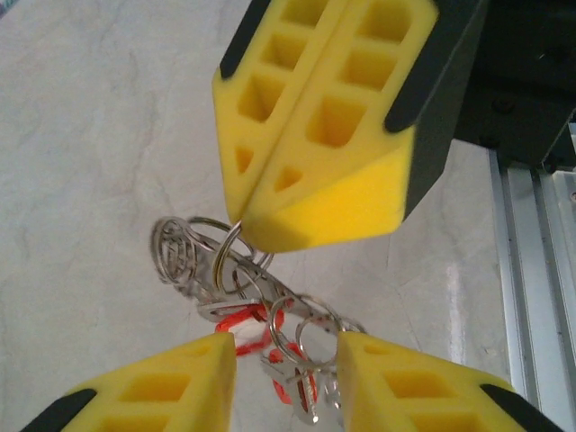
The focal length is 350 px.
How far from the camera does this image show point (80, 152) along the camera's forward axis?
399mm

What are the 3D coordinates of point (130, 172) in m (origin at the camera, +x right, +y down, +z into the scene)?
(-0.164, -0.048, 0.380)

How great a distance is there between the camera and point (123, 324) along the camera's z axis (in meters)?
0.30

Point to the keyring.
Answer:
(225, 252)

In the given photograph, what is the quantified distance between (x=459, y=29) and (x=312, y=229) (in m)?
0.05

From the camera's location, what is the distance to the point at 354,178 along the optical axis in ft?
0.22

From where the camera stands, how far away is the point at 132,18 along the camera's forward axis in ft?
1.74

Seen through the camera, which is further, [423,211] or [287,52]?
[423,211]

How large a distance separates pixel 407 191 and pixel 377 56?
0.093ft

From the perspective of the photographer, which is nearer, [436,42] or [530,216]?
[436,42]

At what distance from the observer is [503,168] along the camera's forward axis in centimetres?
35.6

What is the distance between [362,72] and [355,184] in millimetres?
24

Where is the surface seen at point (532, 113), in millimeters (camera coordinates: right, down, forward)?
(72, -30, 101)

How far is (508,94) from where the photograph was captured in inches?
3.99

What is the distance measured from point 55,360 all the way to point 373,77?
330mm

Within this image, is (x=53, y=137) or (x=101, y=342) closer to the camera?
(x=101, y=342)

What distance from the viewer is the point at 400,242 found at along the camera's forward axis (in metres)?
0.32

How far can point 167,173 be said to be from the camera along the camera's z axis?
1.235 ft
